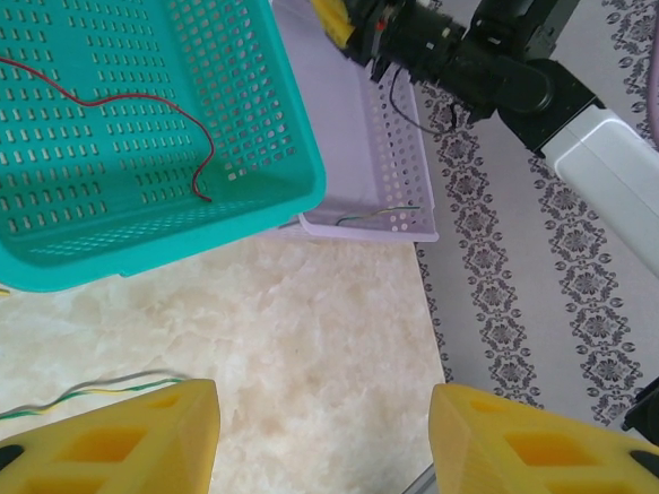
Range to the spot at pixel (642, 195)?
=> 30.9 centimeters
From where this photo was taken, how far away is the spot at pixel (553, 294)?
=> 64.0 centimeters
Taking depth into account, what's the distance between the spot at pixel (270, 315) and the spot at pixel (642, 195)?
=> 32.7 centimeters
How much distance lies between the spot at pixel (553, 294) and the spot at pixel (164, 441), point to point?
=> 67.1 centimeters
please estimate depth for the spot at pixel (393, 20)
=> 37.7 centimeters
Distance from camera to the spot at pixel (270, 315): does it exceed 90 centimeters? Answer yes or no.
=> No
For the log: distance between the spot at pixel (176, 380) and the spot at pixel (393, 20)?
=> 35.0 centimeters
